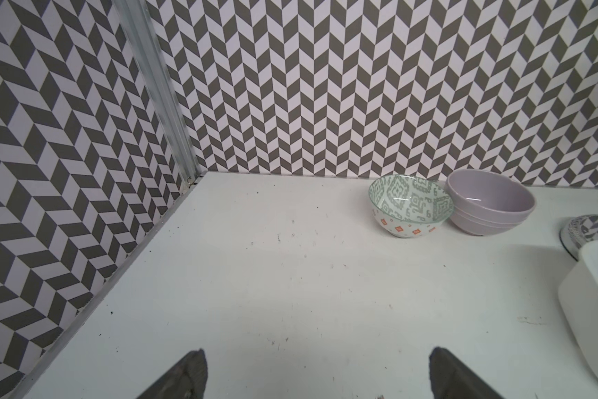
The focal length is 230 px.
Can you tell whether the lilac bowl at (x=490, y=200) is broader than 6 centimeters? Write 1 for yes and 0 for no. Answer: 1
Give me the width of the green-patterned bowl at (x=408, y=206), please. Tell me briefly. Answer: About 12.1 centimeters, judging by the image.
